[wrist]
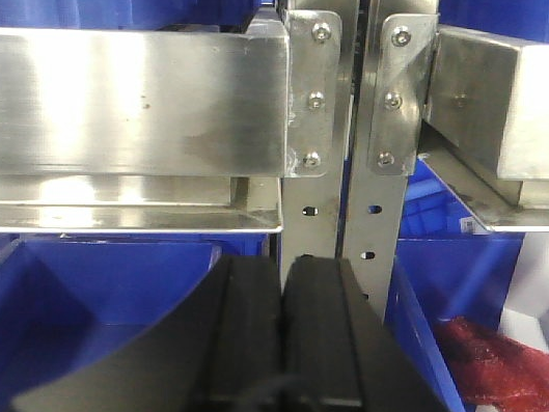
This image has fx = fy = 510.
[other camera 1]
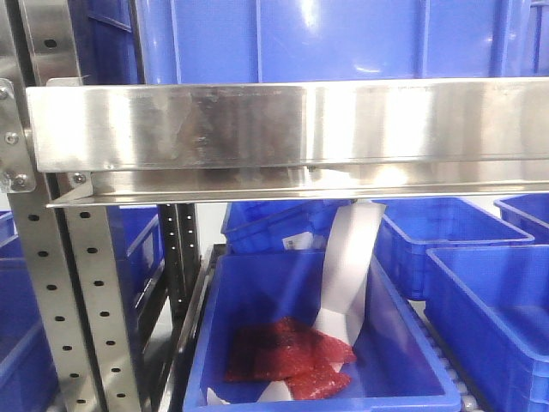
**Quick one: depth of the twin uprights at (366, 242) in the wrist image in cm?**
44.0

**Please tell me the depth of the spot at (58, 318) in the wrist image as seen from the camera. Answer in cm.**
94.3

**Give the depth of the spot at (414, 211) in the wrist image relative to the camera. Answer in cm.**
101.8

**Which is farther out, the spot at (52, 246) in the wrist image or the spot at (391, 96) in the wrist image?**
spot at (52, 246) in the wrist image

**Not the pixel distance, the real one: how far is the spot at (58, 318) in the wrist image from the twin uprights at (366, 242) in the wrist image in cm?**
71.0

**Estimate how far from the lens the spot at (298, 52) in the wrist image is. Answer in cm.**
34.9

